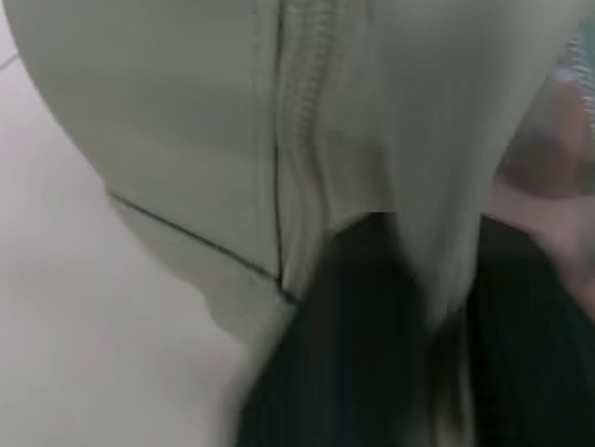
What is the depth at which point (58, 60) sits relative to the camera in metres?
0.110

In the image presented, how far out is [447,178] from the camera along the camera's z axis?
7.6 centimetres

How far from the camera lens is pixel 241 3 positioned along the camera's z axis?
91mm

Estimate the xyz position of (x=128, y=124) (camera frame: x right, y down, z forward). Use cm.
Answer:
(-2.3, -1.4, 11.4)

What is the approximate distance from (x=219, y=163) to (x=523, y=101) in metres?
0.051

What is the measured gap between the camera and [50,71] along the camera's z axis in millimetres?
113

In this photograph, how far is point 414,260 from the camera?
81 millimetres

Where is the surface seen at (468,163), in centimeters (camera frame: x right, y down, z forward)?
(1.6, -0.6, 7.4)

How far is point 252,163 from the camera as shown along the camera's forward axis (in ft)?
0.356

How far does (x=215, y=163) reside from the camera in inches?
4.41

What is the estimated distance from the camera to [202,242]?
12.8 cm

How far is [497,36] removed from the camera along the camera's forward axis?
0.221ft

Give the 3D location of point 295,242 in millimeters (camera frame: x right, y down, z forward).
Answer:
(0, 3, 117)
